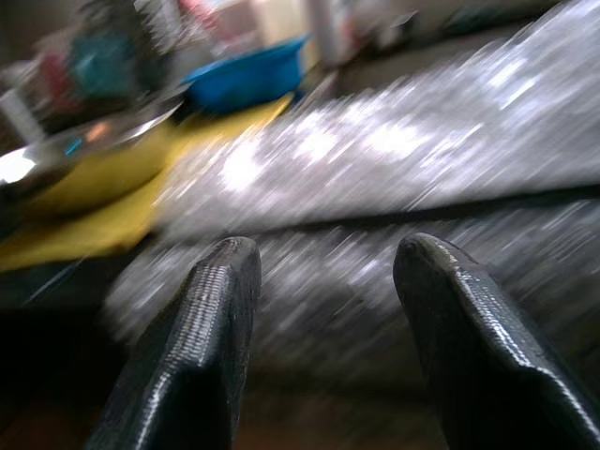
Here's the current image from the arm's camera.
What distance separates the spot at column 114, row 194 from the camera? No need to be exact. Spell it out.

Three hundred one millimetres.

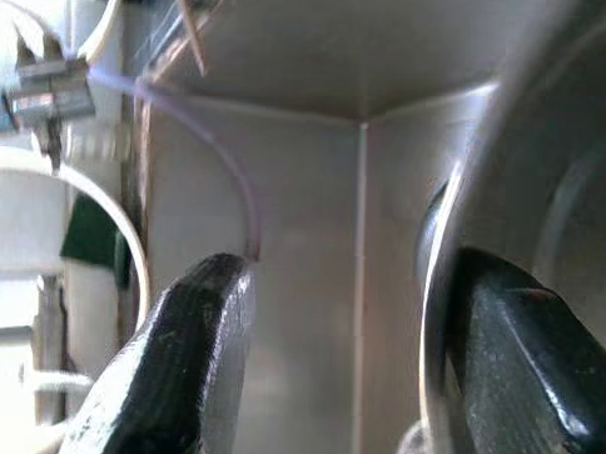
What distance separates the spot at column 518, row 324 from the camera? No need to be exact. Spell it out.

Sixty-eight millimetres.

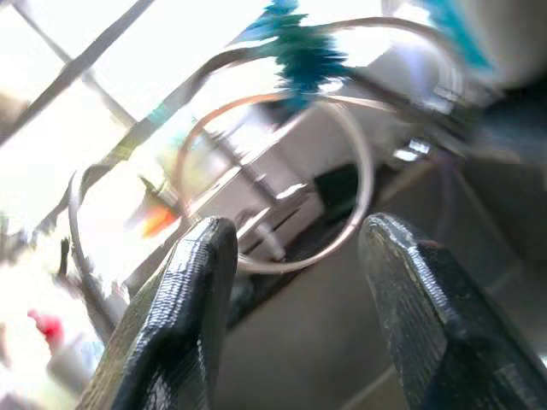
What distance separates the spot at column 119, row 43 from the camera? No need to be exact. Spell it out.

Four hundred thirty-four millimetres.

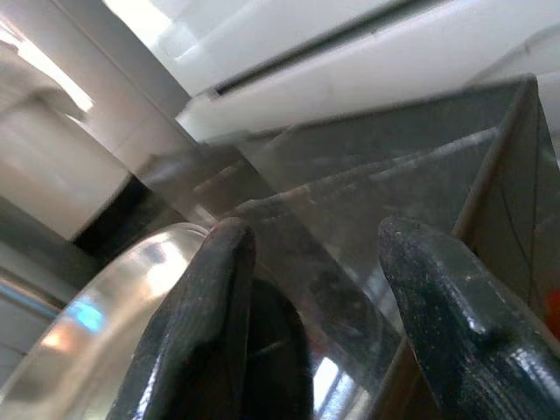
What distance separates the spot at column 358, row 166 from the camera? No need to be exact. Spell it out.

Two hundred thirteen millimetres.

